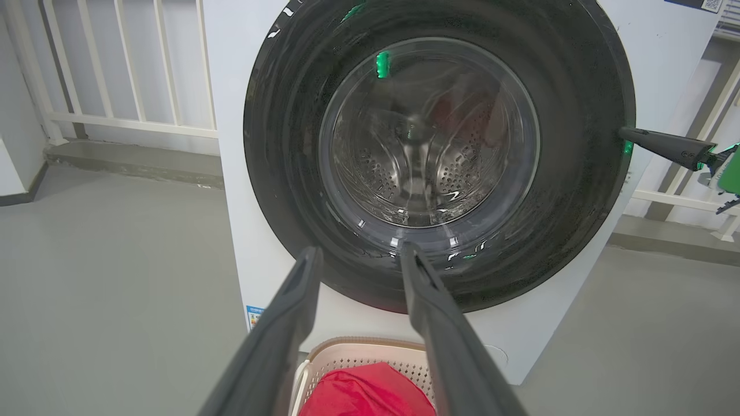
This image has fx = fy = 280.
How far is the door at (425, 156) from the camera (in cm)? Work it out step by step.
True size: about 45.7 cm
Edges: (245, 156), (629, 156)
Size in the image = 629 - 245 = 384 px
Depth = focal length * true size / size in the image = 280 * 45.7 / 384 = 33.3 cm
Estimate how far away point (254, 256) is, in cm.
47.4
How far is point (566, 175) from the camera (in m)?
0.331
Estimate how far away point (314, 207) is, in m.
0.406
